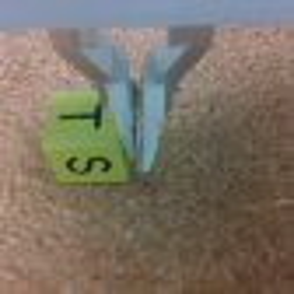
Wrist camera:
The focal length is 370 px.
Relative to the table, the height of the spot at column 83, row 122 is 3.8 cm.
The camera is 17.1 cm above the table.
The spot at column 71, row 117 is 3.8 cm above the table.
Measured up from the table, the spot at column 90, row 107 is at 3.9 cm.
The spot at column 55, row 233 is 0.0 cm above the table.
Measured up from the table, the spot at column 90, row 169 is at 1.7 cm.
